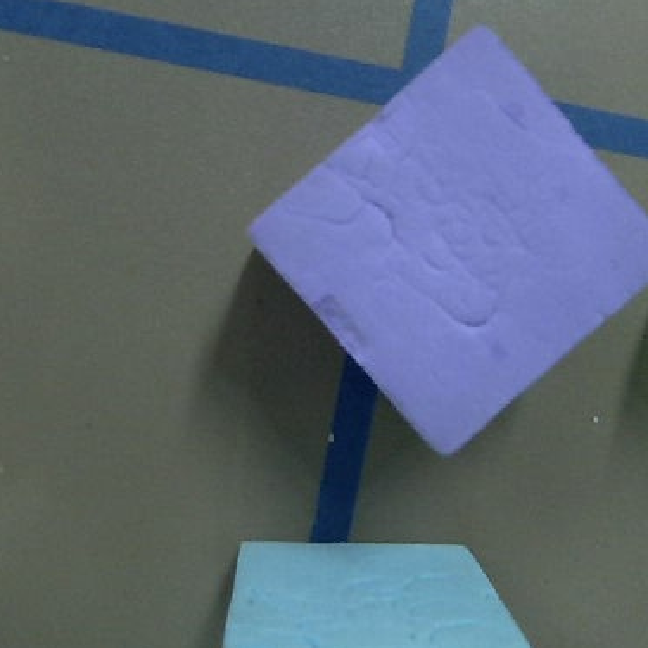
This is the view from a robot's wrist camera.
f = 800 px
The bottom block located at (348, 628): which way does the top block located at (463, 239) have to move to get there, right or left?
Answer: left
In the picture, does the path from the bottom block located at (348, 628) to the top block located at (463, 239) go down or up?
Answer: up
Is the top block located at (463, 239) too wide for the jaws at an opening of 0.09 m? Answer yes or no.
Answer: no
